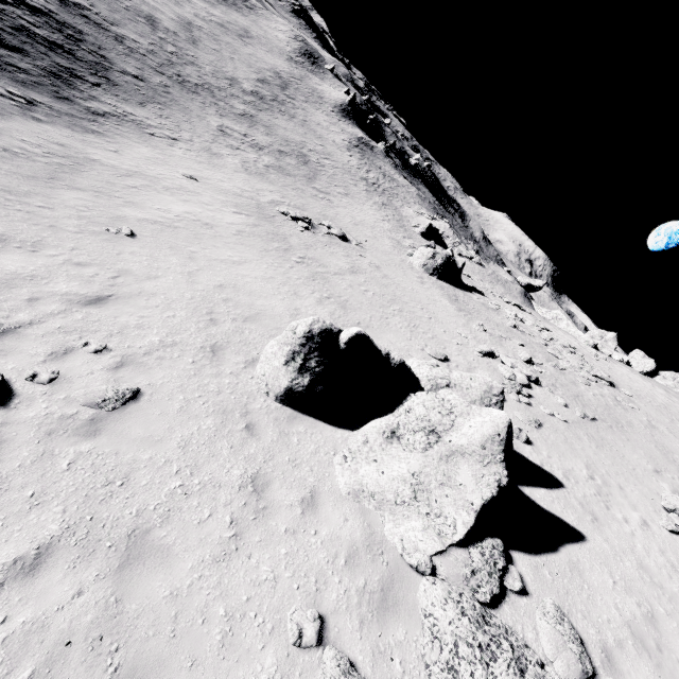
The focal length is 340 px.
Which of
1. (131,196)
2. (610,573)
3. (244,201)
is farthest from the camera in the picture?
(244,201)

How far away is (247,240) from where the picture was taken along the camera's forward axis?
1750cm

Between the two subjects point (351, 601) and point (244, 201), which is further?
point (244, 201)

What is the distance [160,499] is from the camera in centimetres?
579

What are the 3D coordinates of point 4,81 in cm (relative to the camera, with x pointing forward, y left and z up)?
(1694, 1670, 1289)

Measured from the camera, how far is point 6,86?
16.7m

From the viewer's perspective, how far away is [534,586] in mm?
7023

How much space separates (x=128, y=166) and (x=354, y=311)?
48.7 ft

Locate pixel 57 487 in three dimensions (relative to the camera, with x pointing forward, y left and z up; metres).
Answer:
(5.32, 4.41, -2.32)

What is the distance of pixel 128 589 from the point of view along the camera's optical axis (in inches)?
185

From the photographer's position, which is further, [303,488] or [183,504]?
[303,488]

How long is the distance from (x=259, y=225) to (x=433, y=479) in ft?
57.9

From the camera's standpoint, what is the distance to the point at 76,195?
13.2 m

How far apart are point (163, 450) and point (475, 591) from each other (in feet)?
21.1

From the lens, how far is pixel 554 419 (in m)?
13.8

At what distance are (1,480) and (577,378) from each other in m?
23.4

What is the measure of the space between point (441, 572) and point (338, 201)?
41.0 metres

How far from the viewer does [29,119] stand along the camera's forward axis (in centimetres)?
1598

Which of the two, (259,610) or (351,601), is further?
(351,601)

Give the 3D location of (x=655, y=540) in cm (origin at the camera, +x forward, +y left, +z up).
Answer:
(950, -883, -563)

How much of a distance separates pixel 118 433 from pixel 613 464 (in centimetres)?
1562

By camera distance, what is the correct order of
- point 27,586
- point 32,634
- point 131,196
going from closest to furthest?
point 32,634 → point 27,586 → point 131,196

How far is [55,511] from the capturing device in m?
5.07
